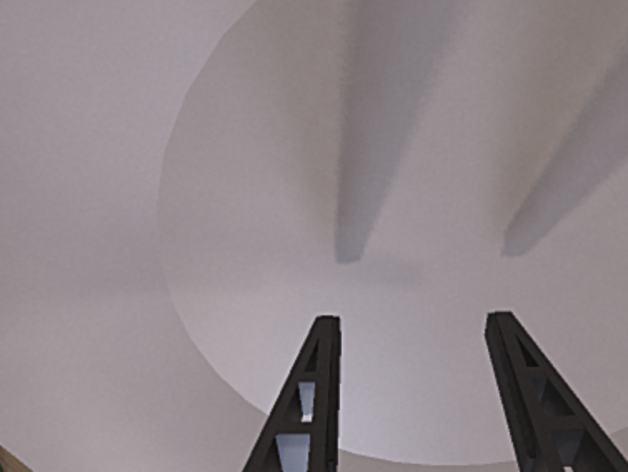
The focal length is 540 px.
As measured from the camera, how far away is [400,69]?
4.02 inches

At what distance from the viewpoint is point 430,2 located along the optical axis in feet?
0.313

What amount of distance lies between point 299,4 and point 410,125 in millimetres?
31

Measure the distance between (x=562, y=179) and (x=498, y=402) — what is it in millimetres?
72

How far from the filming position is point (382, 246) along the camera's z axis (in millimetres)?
124

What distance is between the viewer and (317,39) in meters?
0.100

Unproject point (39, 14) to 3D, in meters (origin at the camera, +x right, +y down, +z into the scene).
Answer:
(-0.045, -0.036, 0.094)

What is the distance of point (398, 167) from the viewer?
4.45 inches

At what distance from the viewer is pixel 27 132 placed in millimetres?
107

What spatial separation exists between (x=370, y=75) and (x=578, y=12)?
3.9cm

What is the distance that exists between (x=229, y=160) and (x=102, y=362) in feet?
0.214

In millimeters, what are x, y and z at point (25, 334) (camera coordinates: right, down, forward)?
(-68, 23, 132)

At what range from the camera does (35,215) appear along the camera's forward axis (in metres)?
0.117

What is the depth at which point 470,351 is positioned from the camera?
141mm
